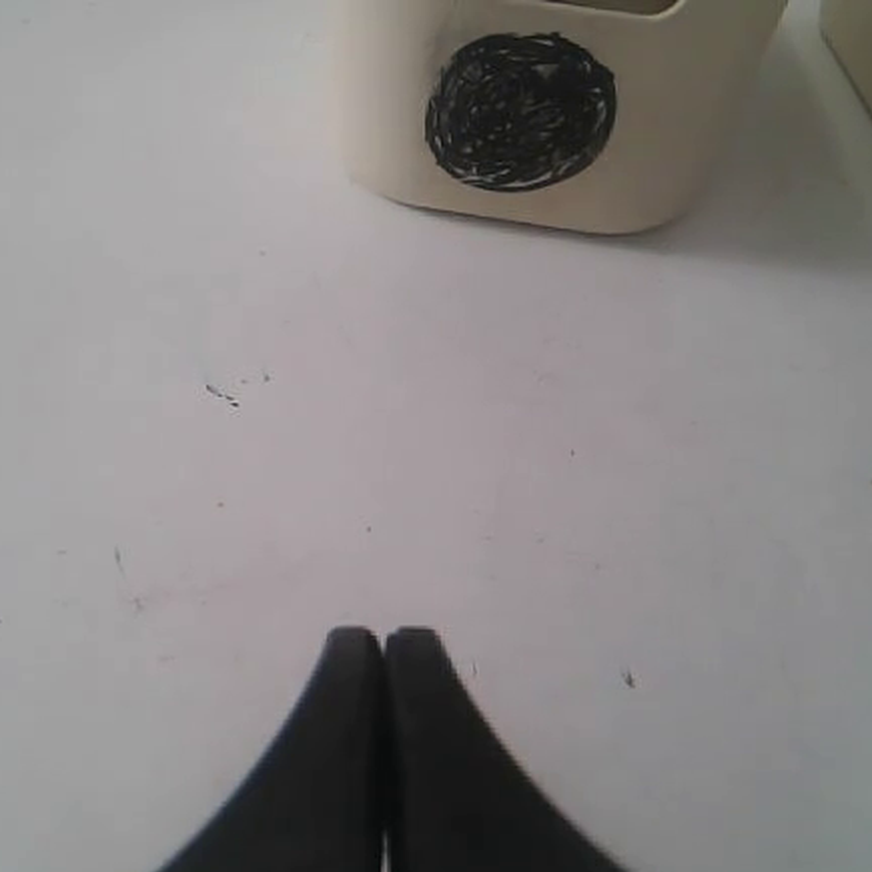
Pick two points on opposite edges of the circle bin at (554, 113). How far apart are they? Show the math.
Physical span ≈ 11.3 cm
Edges: (337, 117), (732, 117)
Apparent span = 732 - 337 = 395 px
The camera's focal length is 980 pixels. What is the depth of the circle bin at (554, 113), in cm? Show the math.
Distance from the camera = focal length * physical span / apparent span = 980 * 11.3 / 395 = 28.0 cm
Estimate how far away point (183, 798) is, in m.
0.197
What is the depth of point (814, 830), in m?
0.200
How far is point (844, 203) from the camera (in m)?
0.337
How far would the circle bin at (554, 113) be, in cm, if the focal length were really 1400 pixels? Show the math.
Distance from the camera = focal length * physical span / apparent span = 1400 * 11.3 / 395 = 40.1 cm
